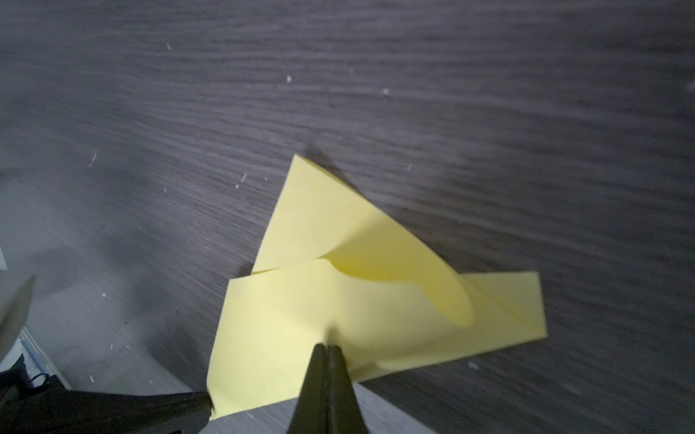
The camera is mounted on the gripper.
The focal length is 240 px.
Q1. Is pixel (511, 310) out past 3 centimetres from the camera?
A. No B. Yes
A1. B

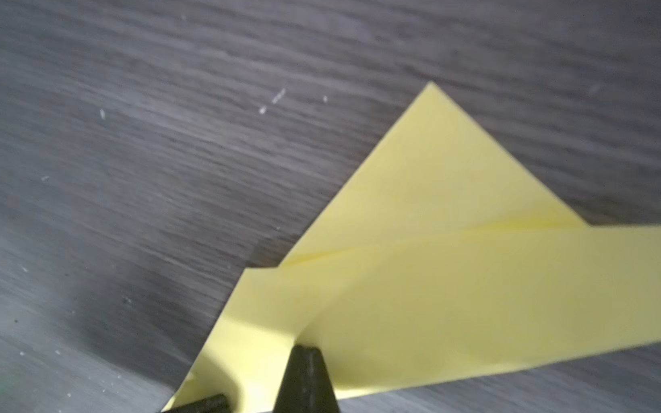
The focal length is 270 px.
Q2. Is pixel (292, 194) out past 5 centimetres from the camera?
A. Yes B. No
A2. A

